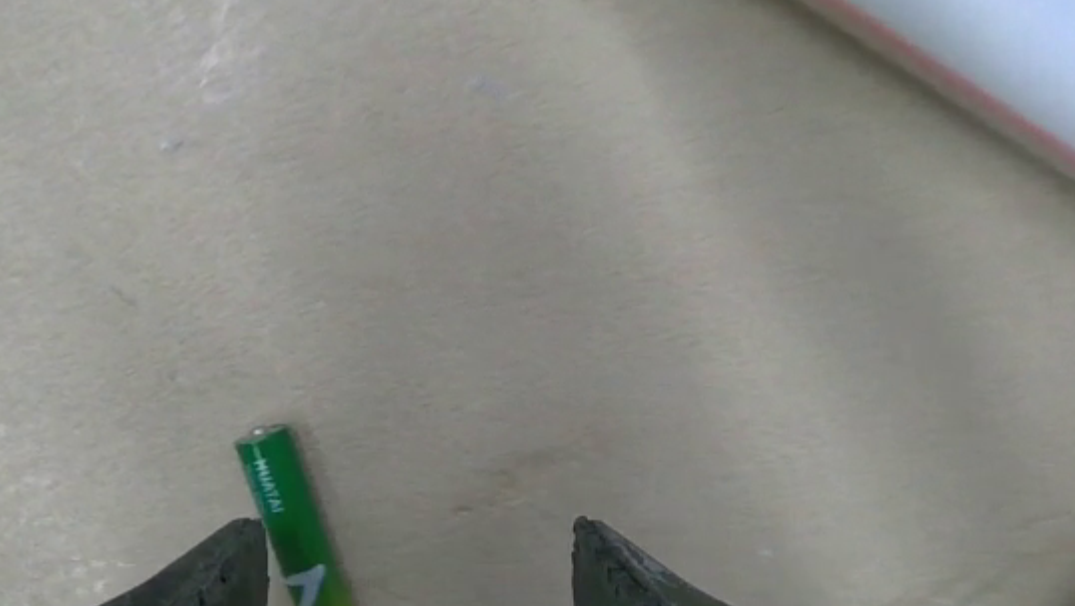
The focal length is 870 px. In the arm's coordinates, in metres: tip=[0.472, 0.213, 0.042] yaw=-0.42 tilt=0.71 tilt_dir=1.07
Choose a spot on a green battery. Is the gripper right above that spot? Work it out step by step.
Green battery: at (270, 461)
Where the gripper would land: (413, 510)
Error right in the picture ≈ -0.026 m
Error up in the picture ≈ 0.010 m
Picture right, in the arm's axes = (cos(yaw), sin(yaw)) = (cos(-0.42), sin(-0.42)) = (0.913, -0.408)
Picture up, in the arm's axes = (-sin(yaw), cos(yaw)) = (0.408, 0.913)
Move = error right * picture right + error up * picture up = -0.026 * (0.913, -0.408) + 0.010 * (0.408, 0.913) = (-0.020, 0.020) m
Target = tip + move = (0.472, 0.213) + (-0.020, 0.020) = (0.452, 0.233) m
Distance to move = sqrt((-0.020)^2 + 0.020^2) = 0.028 m
Lined up (within 0.02 m)? 0.028 >= 0.02, so no
